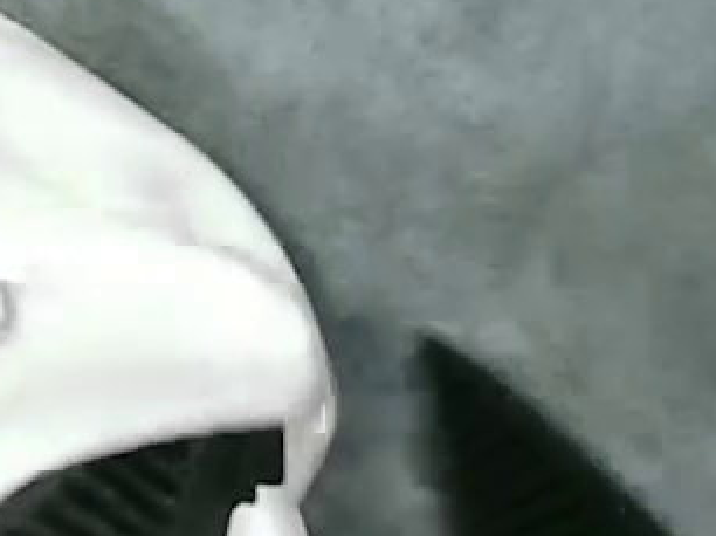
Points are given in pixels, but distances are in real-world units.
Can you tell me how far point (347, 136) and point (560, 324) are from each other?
0.132ft

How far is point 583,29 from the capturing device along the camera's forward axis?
129 millimetres

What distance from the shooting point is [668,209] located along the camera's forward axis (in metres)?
0.140

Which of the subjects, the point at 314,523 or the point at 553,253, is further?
the point at 314,523

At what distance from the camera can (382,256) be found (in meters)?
0.144

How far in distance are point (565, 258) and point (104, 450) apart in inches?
2.62

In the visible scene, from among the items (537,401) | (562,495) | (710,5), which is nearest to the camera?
(562,495)

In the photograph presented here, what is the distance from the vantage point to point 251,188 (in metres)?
0.141

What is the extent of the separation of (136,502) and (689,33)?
0.276 feet

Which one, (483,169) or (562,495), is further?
(483,169)

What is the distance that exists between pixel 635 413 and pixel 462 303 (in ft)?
0.101

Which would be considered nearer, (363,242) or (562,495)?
(562,495)

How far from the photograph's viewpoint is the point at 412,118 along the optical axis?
135 mm

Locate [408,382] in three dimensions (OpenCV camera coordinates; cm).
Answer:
(0.7, 1.6, 15.3)

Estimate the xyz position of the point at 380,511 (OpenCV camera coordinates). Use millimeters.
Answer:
(3, 37, 163)

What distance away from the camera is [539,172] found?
13.8cm

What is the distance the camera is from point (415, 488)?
0.529ft

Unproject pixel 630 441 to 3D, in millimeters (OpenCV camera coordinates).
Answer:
(40, 25, 156)

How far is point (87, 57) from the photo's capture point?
13.3 centimetres

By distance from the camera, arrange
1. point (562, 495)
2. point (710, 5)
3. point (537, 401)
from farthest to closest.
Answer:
point (537, 401) → point (710, 5) → point (562, 495)

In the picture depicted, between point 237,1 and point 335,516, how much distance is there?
0.079 meters

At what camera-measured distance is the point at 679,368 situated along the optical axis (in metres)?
0.151
